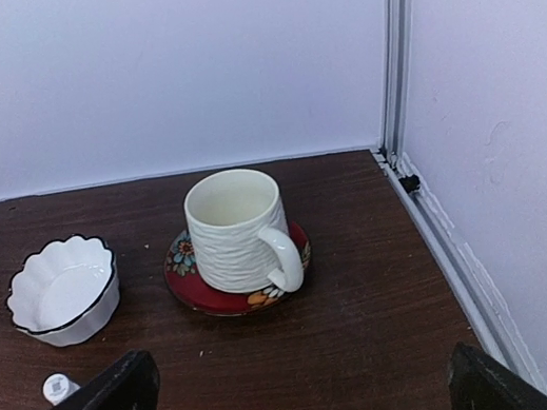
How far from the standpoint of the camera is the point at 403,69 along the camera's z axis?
0.489 meters

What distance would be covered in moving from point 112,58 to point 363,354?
0.504m

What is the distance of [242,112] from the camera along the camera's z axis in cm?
53.6

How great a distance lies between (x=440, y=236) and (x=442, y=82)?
0.655 feet

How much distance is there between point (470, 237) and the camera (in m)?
0.387

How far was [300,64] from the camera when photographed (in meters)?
0.500

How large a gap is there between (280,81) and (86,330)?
1.375ft

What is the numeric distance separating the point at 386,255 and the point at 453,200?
0.438 feet

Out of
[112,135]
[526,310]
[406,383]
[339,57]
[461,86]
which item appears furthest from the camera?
[112,135]

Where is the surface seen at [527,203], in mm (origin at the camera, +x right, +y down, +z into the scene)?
(233, 2, 271)

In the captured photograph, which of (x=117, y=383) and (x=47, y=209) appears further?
(x=47, y=209)

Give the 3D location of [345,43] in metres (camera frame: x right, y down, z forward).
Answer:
(0.105, -0.239, 0.486)

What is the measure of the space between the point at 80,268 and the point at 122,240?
72 mm

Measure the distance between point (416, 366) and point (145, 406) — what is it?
24.9 centimetres

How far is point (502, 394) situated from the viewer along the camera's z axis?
0.209 feet

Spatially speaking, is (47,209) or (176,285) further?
(47,209)

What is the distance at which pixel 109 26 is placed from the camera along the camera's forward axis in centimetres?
43.9

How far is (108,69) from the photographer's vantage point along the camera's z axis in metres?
0.475

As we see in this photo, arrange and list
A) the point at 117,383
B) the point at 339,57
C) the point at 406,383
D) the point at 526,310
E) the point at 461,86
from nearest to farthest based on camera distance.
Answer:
the point at 117,383
the point at 406,383
the point at 526,310
the point at 461,86
the point at 339,57

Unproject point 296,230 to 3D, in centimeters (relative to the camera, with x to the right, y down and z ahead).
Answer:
(2.7, 2.9, 41.0)

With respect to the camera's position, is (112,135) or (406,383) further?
(112,135)

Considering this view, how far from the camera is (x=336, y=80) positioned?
0.518 metres

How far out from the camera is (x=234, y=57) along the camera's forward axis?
487 mm
